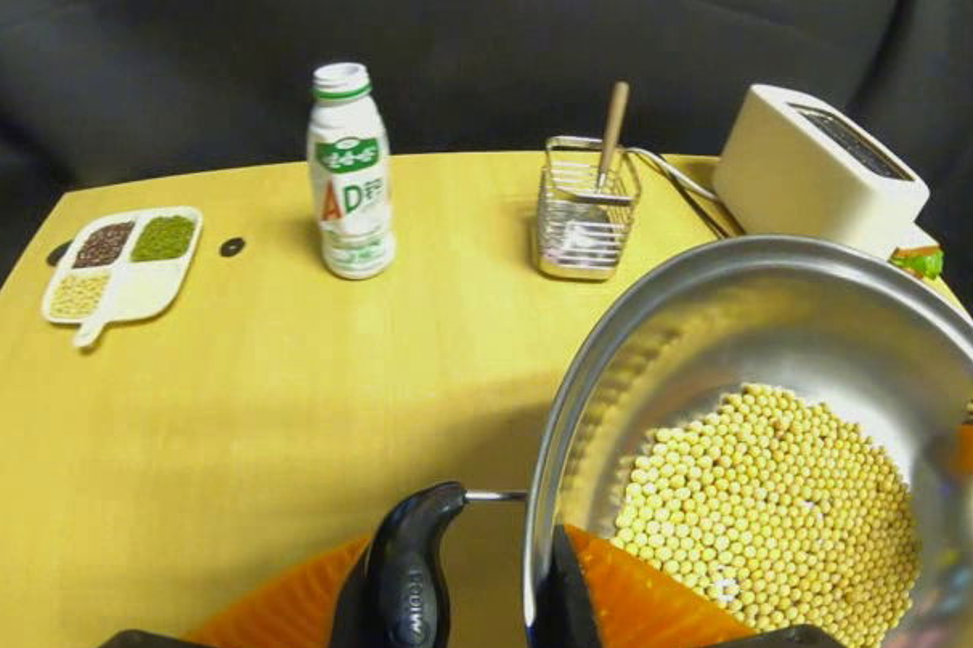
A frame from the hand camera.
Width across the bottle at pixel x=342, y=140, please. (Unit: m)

0.059m

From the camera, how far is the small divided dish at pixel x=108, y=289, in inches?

15.5in

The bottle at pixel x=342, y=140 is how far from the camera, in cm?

33.7cm

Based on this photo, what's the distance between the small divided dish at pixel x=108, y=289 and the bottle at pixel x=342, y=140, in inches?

10.8in

